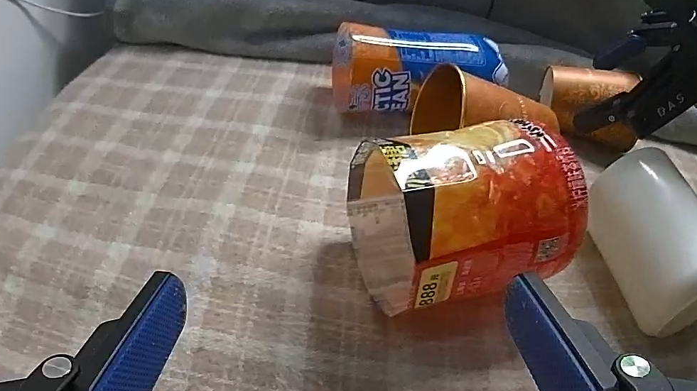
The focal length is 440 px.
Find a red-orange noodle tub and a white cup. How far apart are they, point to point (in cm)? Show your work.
Red-orange noodle tub: pixel (465, 217), depth ≈ 16.2 cm
White cup: pixel (659, 237), depth ≈ 18.6 cm
Offset across the image ≈ 12.2 cm
Depth offset = 18.6 - 16.2 = 2.4 cm
Distance = √(offset across the image² + depth offset²) = √(12.2² + 2.4²) = 12.4 cm
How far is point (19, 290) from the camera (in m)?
0.168
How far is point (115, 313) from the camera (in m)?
0.174
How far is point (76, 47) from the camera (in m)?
0.381
